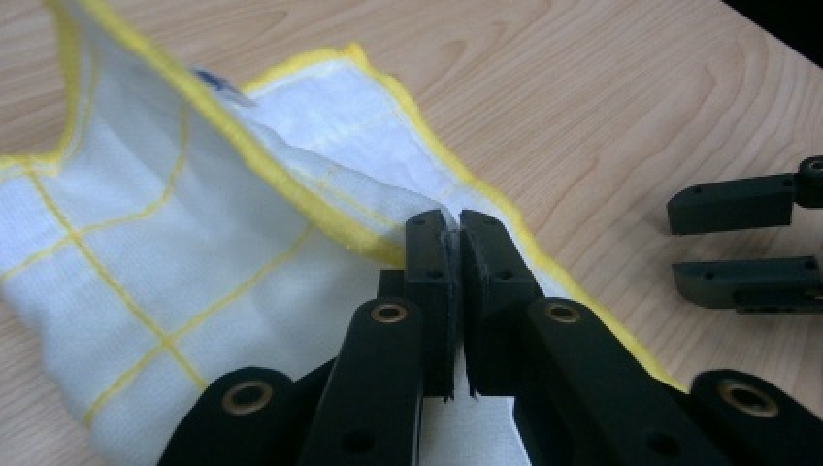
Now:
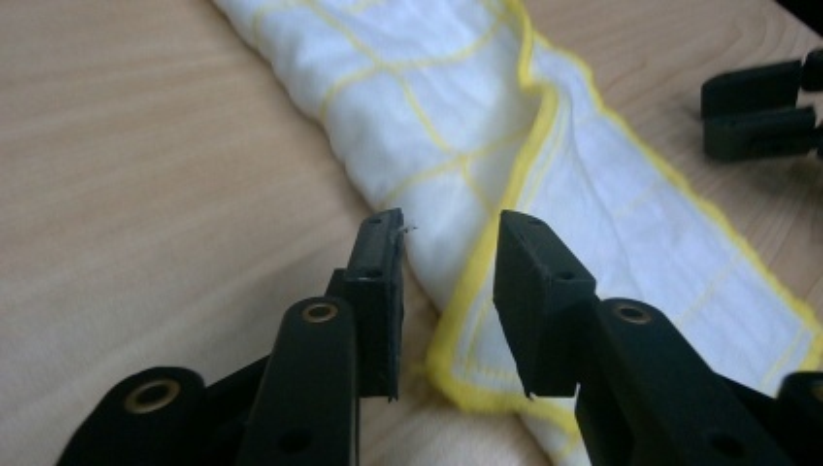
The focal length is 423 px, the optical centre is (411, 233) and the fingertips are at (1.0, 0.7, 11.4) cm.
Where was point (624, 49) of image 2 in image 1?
[570, 143]
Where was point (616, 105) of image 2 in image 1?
[557, 246]
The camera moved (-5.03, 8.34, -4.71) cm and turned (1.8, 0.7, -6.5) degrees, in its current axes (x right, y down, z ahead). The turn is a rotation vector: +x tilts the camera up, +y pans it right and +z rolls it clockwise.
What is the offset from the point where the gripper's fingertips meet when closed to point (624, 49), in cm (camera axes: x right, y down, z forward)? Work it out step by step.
In image 1: (570, 143)
Lens distortion: small
Without the rotation = (570, 143) rotated by (-1.8, -0.7, 6.5) degrees = (572, 175)
Parallax in y = 175 - 49 = 126 px
Pixels from centre = 175 - 233 = -58 px
Depth = (focal length × move down - pixels from centre × move ahead) / parallax = (423 × 8.34 - (-58) × (-4.71)) / 126 = (3527.82 - 273.18) / 126 = 3254.64 / 126 = 25.8 cm
Right of the camera = (x - centre x) × depth / focal length = (624 - 411) × 25.8 / 423 = 13.0 cm
Down from the camera = (y - centre y) × depth / focal length = (49 - 233) × 25.8 / 423 = -11.2 cm
Offset = (right, down, depth) - fingertips = (13.0, -11.2, 25.8) - (1.0, 0.7, 11.4) = (12.0, -11.9, 14.4) cm
Would closing now pinch that exact spot? no
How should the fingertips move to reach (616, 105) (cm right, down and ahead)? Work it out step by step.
In image 1: (557, 246)
Lens distortion: small
Without the rotation = (557, 246) rotated by (-1.8, -0.7, 6.5) degrees = (548, 275)
Parallax in y = 275 - 105 = 170 px
Pixels from centre = 275 - 233 = 42 px
Depth = (focal length × move down - pixels from centre × move ahead) / parallax = (423 × 8.34 - 42 × (-4.71)) / 170 = (3527.82 - (-197.82)) / 170 = 3725.64 / 170 = 21.9 cm
Right of the camera = (x - centre x) × depth / focal length = (616 - 411) × 21.9 / 423 = 10.6 cm
Down from the camera = (y - centre y) × depth / focal length = (105 - 233) × 21.9 / 423 = -6.6 cm
Offset = (right, down, depth) - fingertips = (10.6, -6.6, 21.9) - (1.0, 0.7, 11.4) = (9.6, -7.3, 10.5) cm
Would closing now pinch that exact spot? no
